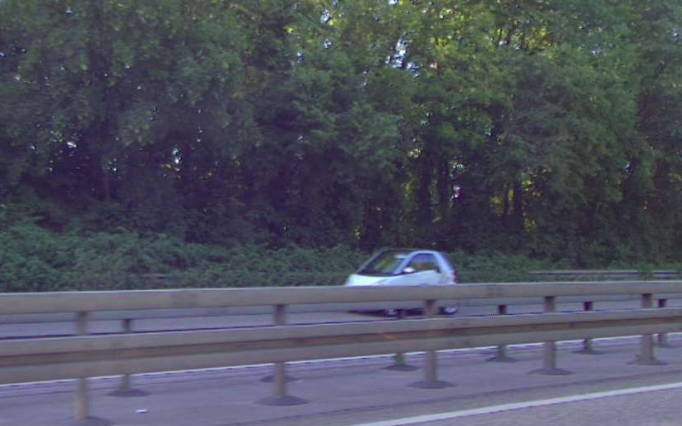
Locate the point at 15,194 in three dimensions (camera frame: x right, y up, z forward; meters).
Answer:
(-9.39, 0.55, 22.46)

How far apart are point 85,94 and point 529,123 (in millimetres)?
18342

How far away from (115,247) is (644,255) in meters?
30.5

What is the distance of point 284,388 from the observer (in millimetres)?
7685

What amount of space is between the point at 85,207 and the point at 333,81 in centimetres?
941

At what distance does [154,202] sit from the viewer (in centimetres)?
2537

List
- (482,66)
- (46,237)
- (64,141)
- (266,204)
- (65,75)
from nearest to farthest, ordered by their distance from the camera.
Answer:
(46,237)
(65,75)
(64,141)
(266,204)
(482,66)

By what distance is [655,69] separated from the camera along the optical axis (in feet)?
131

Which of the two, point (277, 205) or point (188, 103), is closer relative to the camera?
point (188, 103)

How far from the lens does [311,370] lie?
9.94m

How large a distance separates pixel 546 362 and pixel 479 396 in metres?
2.82

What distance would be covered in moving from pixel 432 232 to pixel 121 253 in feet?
55.7

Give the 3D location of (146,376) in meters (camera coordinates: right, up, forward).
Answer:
(-2.25, -1.84, 9.27)

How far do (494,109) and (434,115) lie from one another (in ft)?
10.1

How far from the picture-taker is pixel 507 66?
34.1 metres

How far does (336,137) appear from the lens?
27079mm

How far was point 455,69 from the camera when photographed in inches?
1424

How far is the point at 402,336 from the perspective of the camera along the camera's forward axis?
27.2ft

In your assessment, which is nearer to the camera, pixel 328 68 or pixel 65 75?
pixel 65 75

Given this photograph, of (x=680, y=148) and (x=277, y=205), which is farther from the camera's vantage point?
(x=680, y=148)

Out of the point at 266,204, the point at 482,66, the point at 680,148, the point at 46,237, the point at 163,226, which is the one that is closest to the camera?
the point at 46,237

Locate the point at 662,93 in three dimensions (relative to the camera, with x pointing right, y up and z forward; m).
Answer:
(13.63, 4.97, 39.28)

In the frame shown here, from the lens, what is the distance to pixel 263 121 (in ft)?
91.1
